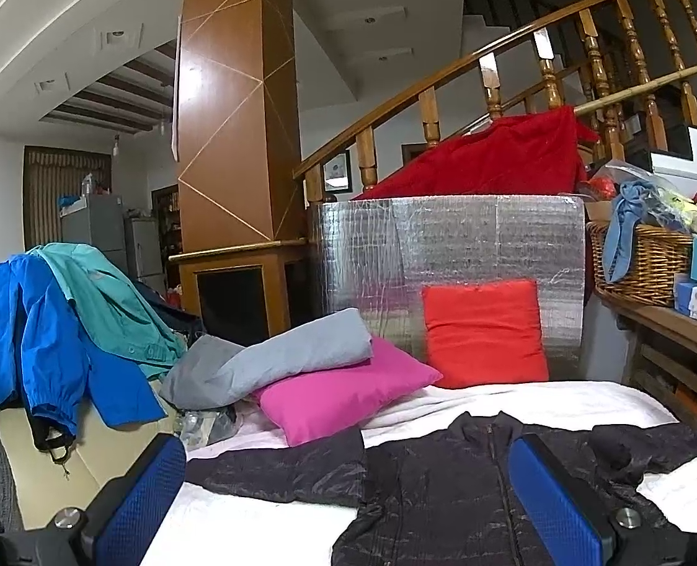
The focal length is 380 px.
the spot at x=506, y=227 camera depth	1.25 metres
the spot at x=306, y=7 camera depth	2.59 metres
the spot at x=119, y=134 camera depth	4.29 metres
the spot at x=532, y=303 camera depth	1.20 metres
the spot at x=454, y=403 camera depth	0.91 metres
the spot at x=309, y=105 camera depth	4.45 metres
